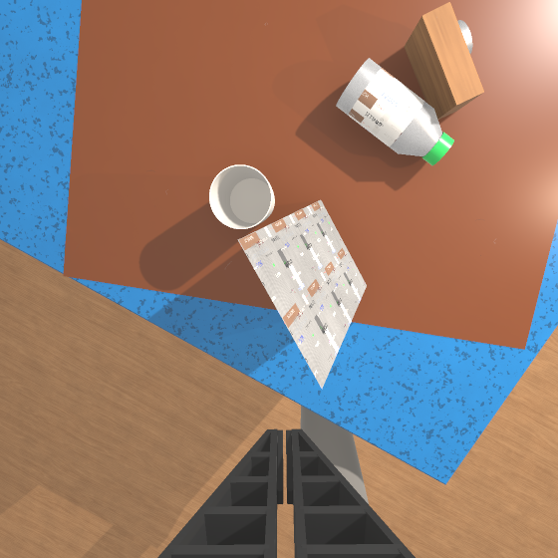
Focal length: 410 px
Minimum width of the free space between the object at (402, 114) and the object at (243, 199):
100 millimetres
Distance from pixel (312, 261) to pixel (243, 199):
140 millimetres
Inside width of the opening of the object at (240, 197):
54 millimetres
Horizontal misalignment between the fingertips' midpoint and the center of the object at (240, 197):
95 millimetres
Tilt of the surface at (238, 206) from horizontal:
1°
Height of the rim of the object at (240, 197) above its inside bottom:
81 millimetres
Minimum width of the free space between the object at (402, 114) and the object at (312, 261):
83 millimetres
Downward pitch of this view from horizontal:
81°
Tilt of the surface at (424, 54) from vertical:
0°
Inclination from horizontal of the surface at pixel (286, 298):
72°
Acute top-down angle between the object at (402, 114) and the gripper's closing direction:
37°
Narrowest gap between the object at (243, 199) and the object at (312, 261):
7 millimetres
